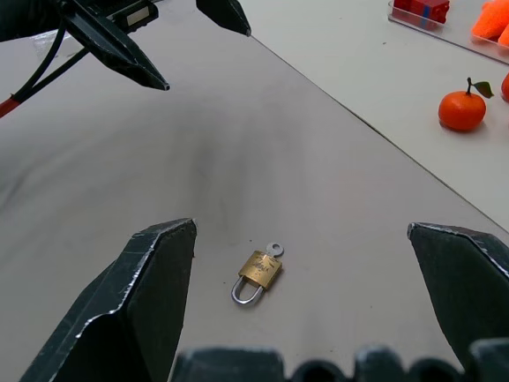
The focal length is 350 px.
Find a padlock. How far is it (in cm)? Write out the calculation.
Position in the image: (261, 268)
Edge pixels: (236, 302), (271, 256)
Apparent span = √((271 − 236)² + (302 − 256)²) = 58 px
True span ≈ 4.0 cm
Distance from the camera = focal length × true span / apparent span = 350 × 4.0 / 58 = 24.1 cm
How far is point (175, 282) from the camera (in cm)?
8.2
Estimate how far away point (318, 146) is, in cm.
33.8
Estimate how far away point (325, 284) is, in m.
0.241
